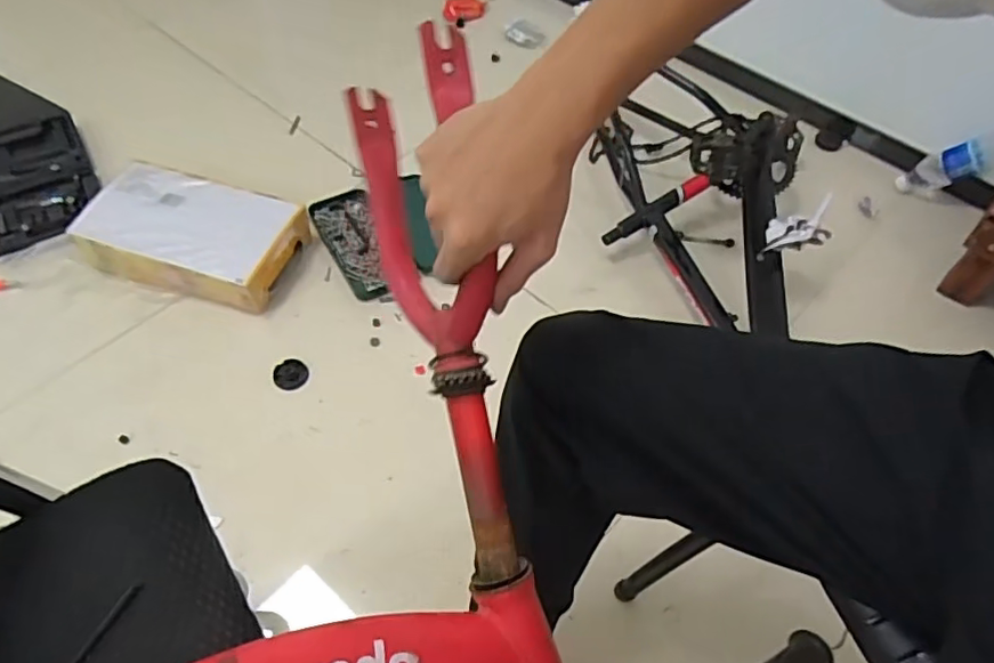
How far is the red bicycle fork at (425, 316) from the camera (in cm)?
45.5
